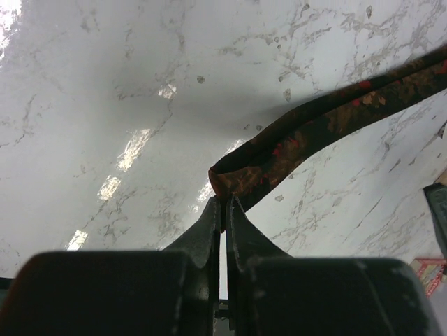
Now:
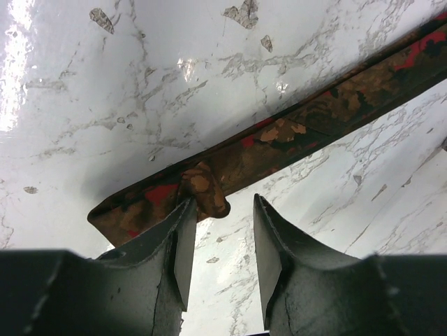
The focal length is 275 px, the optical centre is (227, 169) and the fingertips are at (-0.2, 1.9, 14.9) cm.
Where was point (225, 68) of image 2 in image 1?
[343, 21]
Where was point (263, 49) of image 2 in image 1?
[366, 15]
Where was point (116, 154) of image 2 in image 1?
[263, 67]
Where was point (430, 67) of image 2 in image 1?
out of view
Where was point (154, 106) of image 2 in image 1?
[297, 36]
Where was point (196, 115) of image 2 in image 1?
[317, 52]
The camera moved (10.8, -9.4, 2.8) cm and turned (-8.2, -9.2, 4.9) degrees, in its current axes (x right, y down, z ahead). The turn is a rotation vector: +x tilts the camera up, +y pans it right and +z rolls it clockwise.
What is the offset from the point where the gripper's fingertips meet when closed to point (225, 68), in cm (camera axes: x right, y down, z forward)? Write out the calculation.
Same point in image 1: (343, 21)
Lens distortion: small
Corrected for the turn = (343, 21) rotated by (8.2, 9.2, -4.9) degrees = (397, -65)
Shift in x = 397 - 225 = 172 px
Pixels from centre = 397 - 227 = 170 px
Depth = (focal length * move right - pixels from centre * move ahead) / shift = (275 * 10.8 - 170 * 2.8) / 172 = (2970 - 476) / 172 = 2494 / 172 = 14.5 cm
Right of the camera = (x - centre x) * depth / focal length = (225 - 227) * 14.5 / 275 = -0.1 cm
Down from the camera = (y - centre y) * depth / focal length = (68 - 169) * 14.5 / 275 = -5.3 cm
Offset = (right, down, depth) - fingertips = (-0.1, -5.3, 14.5) - (-0.2, 1.9, 14.9) = (0.1, -7.2, -0.4) cm
Between the fingers? no
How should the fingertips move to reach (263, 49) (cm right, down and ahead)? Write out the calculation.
Same point in image 1: (366, 15)
Lens distortion: small
Corrected for the turn = (366, 15) rotated by (8.2, 9.2, -4.9) degrees = (428, -79)
Shift in x = 428 - 263 = 165 px
Pixels from centre = 428 - 227 = 201 px
Depth = (focal length * move right - pixels from centre * move ahead) / shift = (275 * 10.8 - 201 * 2.8) / 165 = (2970 - 562.8) / 165 = 2407.2 / 165 = 14.6 cm
Right of the camera = (x - centre x) * depth / focal length = (263 - 227) * 14.6 / 275 = 1.9 cm
Down from the camera = (y - centre y) * depth / focal length = (49 - 169) * 14.6 / 275 = -6.4 cm
Offset = (right, down, depth) - fingertips = (1.9, -6.4, 14.6) - (-0.2, 1.9, 14.9) = (2.1, -8.3, -0.3) cm
Between the fingers? no
